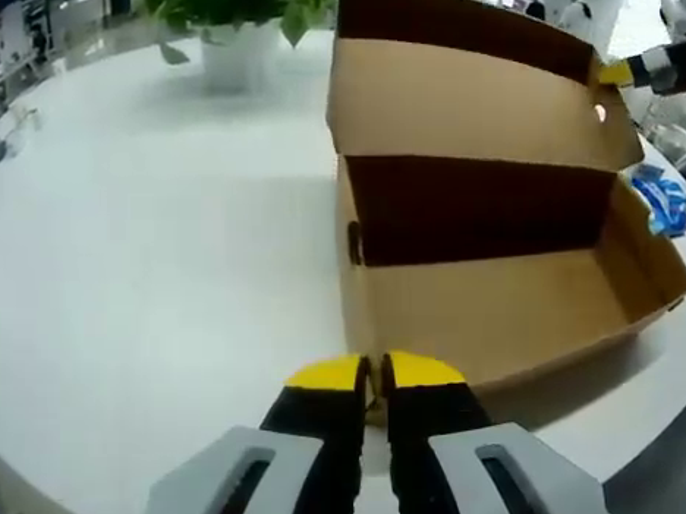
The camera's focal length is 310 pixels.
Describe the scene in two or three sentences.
An open, empty cardboard box sits on a white table, with a gripper with yellow-tipped fingers in front of it. A leafy plant in a white pot stands at the back of the table, and a crumpled blue-and-white item lies to the right of the box. Another yellow-tipped gripper is at the upper right, by the raised lid.
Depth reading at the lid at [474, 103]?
~0.220 meters
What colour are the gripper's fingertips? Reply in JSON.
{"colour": "yellow"}
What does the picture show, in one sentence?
Two yellow-tipped grippers are near an open cardboard box on a white table, with a potted plant behind.
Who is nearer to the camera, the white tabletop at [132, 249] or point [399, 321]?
point [399, 321]
